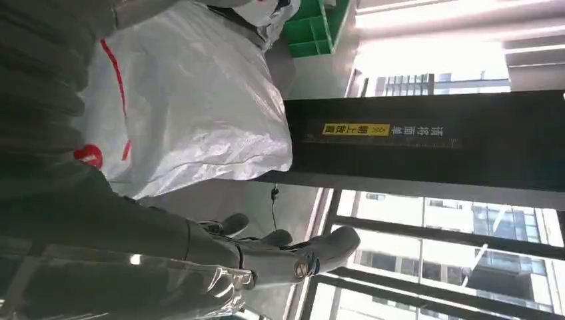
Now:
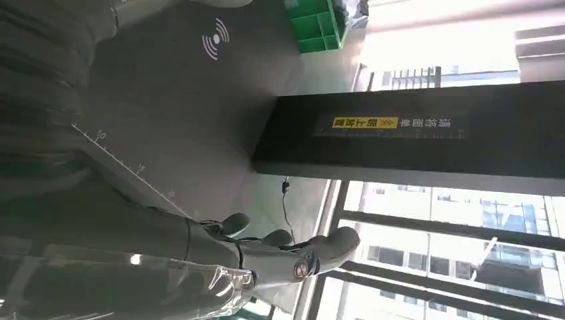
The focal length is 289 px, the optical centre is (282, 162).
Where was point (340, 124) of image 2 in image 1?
[331, 130]
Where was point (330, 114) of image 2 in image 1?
[320, 120]
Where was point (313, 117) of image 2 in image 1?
[303, 122]
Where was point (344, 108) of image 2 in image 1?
[334, 114]
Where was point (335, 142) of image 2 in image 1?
[325, 149]
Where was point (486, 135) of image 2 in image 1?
[479, 145]
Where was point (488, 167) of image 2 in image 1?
[481, 177]
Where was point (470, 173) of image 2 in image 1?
[463, 183]
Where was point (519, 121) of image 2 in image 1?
[512, 130]
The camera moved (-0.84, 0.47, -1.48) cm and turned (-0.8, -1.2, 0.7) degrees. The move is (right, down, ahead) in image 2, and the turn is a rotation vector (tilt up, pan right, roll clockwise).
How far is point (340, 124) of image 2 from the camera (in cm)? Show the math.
Match in image 1: (331, 130)
Lens distortion: small
With the camera's turn undone = (331, 130) rotated by (0.8, 1.2, -0.7) degrees = (337, 125)
Disparity in x = 337 - 340 = -3 px, too small to triangulate
Depth by eye ≈ 43.9 cm
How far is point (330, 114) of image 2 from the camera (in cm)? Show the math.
Match in image 1: (320, 120)
Lens distortion: small
With the camera's turn undone = (320, 120) rotated by (0.8, 1.2, -0.7) degrees = (326, 115)
Disparity in x = 326 - 330 = -4 px, too small to triangulate
Depth by eye ≈ 45.8 cm
